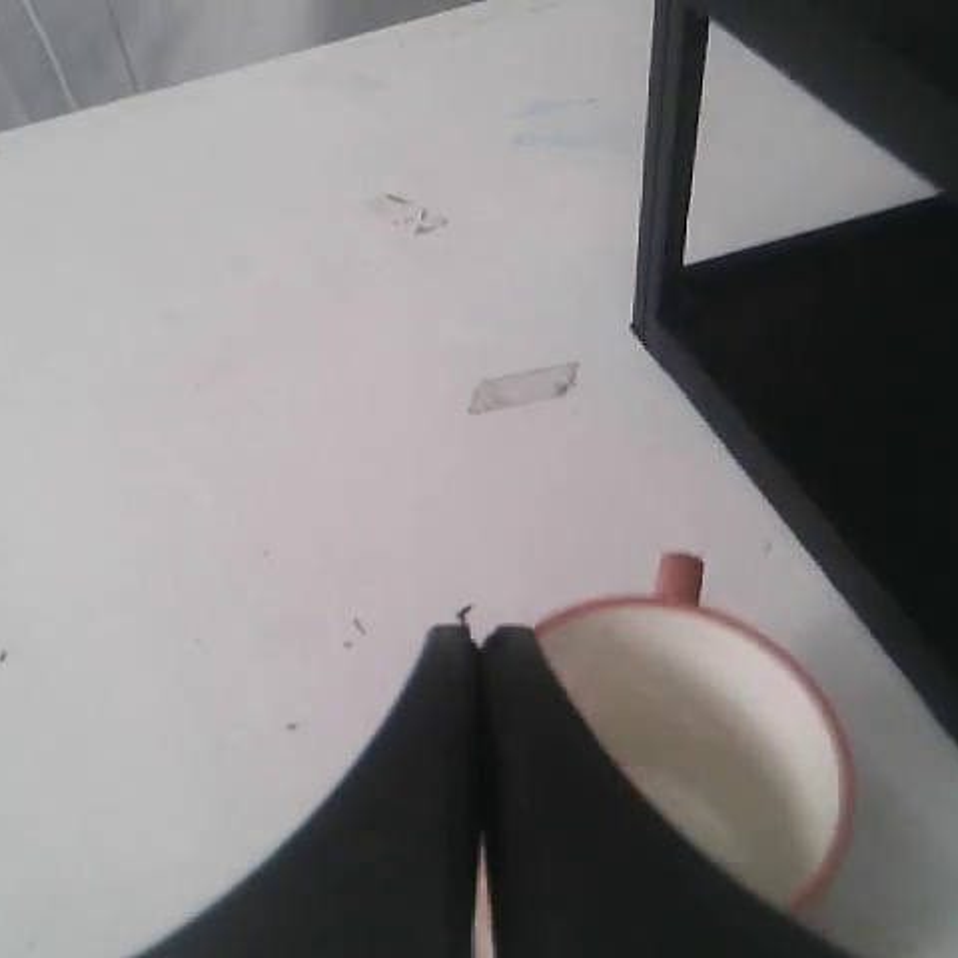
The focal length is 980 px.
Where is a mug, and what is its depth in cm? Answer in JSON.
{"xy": [703, 709], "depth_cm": 24.7}
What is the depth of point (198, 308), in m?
0.492
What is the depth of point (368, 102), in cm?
64.6
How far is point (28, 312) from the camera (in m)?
0.501
